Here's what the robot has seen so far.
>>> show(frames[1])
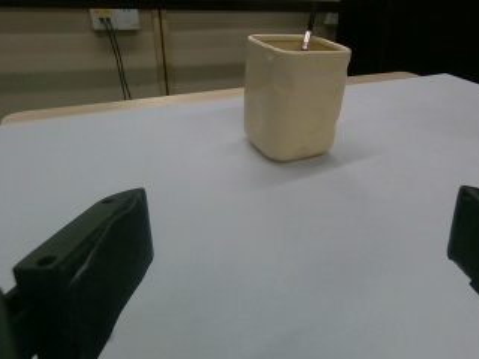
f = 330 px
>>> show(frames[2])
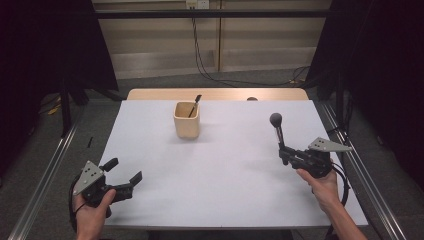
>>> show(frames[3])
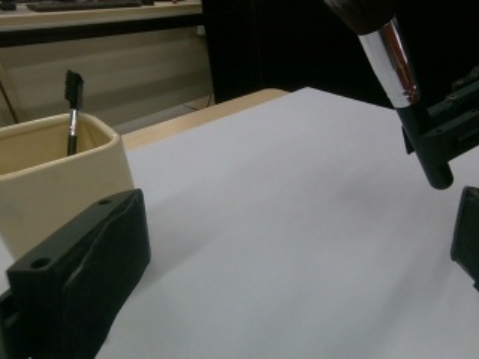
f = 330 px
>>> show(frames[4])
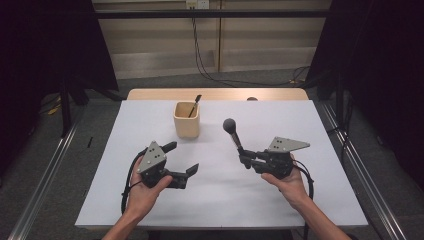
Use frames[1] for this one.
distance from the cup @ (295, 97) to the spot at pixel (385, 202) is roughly 122 millimeters
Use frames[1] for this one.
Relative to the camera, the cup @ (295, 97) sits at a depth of 284 millimeters.
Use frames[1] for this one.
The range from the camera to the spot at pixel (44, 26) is 1194 millimeters.
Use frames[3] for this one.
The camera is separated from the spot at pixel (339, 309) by 225 millimeters.
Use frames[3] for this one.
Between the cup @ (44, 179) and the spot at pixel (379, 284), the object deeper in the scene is the spot at pixel (379, 284).
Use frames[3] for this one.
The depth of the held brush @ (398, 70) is 174 millimeters.
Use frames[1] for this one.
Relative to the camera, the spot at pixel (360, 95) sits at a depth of 520 millimeters.
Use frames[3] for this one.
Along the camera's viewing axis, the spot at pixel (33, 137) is 250 millimeters out.
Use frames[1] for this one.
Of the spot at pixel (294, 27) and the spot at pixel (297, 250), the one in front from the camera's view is the spot at pixel (297, 250).
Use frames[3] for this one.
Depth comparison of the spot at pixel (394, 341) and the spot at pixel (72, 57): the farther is the spot at pixel (72, 57).
